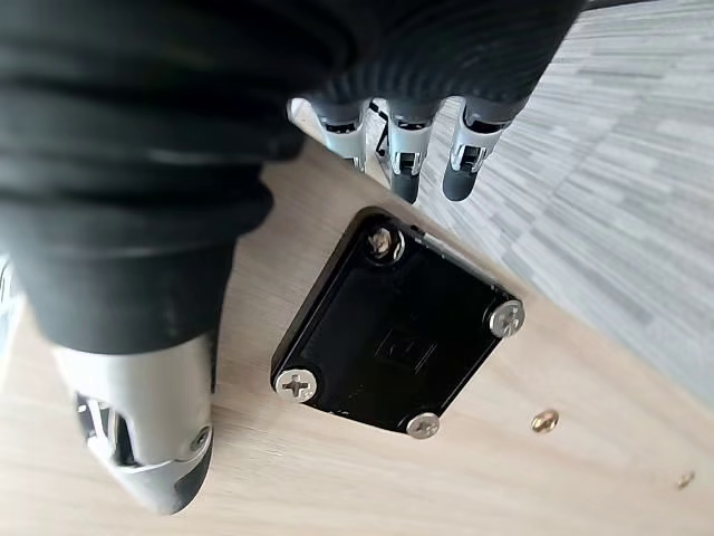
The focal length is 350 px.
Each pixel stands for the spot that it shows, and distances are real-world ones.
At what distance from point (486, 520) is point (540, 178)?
1.28 meters

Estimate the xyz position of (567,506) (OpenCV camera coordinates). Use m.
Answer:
(0.091, 0.088, 0.140)

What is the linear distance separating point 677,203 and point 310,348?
104.6 centimetres

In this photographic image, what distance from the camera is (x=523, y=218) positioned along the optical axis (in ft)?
3.79

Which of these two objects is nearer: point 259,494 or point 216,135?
point 216,135

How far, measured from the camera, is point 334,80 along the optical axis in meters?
0.07

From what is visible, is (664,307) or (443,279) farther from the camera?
(664,307)

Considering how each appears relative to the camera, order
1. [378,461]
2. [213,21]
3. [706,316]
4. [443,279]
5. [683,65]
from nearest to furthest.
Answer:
[213,21] < [443,279] < [378,461] < [706,316] < [683,65]

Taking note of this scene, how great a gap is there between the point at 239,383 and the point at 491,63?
0.293 feet

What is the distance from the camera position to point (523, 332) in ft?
0.33

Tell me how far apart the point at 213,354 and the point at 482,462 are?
97mm

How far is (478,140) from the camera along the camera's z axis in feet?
0.47

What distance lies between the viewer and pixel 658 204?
2.651 ft

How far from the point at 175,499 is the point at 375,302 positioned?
6.5 centimetres

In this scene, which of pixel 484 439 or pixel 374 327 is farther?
pixel 484 439

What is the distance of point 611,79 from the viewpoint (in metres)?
1.08

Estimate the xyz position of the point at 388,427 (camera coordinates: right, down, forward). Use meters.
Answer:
(0.014, 0.040, 0.100)

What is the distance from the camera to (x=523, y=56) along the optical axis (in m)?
0.07

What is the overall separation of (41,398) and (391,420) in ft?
0.28

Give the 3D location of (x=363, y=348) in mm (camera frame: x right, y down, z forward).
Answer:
(6, 16, 87)

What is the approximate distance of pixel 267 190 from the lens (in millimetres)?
64

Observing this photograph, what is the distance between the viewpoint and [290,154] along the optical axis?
63 millimetres

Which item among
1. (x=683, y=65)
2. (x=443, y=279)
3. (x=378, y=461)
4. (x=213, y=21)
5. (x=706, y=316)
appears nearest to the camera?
(x=213, y=21)
